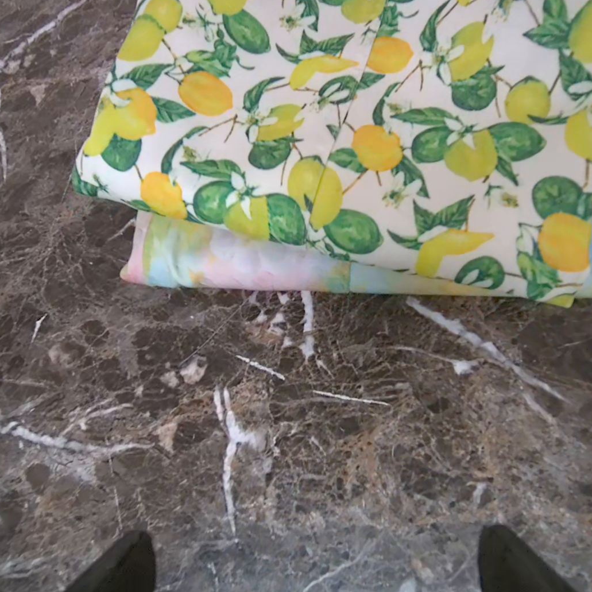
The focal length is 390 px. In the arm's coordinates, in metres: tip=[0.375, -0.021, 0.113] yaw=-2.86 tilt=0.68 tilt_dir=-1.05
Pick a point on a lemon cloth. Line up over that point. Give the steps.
Lemon cloth: at (376, 127)
Where the gripper would land: (354, 479)
Offset right in the image ≈ 0.015 m
Offset up in the image ≈ 0.151 m
Image right, in the arm's axes = (cos(yaw), sin(yaw)) = (cos(-2.86), sin(-2.86)) = (-0.961, -0.278)
Image up, in the arm's axes = (-sin(yaw), cos(yaw)) = (0.278, -0.961)
Move = offset right × image right + offset up × image up = 0.015 × (-0.961, -0.278) + 0.151 × (0.278, -0.961) = (0.028, -0.149) m
New position = tip + move = (0.375, -0.021) + (0.028, -0.149) = (0.403, -0.170) m
Distance to move = √(0.028² + (-0.149)²) = 0.152 m
Already lined up (within 0.02 m)? 0.152 ≥ 0.02, so no
